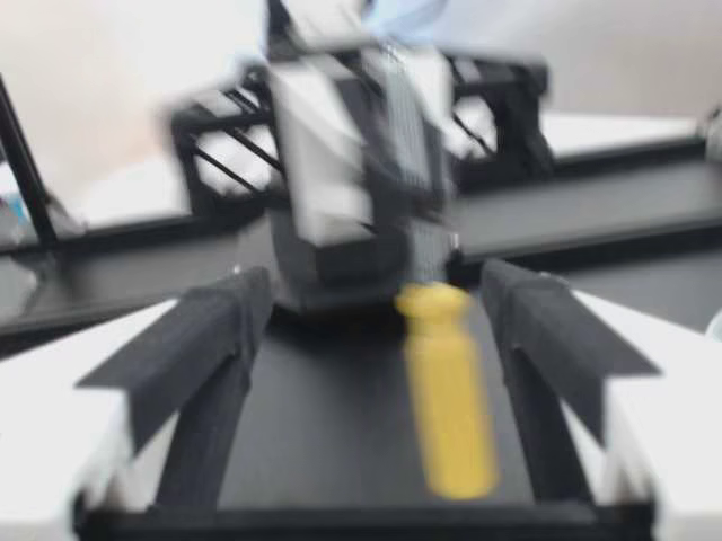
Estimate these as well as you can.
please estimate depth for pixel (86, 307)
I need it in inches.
25.7 in

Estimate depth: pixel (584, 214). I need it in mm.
708 mm

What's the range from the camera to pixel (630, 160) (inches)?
31.2 in

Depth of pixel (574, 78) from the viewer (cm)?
77.5 cm

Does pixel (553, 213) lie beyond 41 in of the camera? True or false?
False

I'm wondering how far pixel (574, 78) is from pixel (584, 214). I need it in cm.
16.8 cm

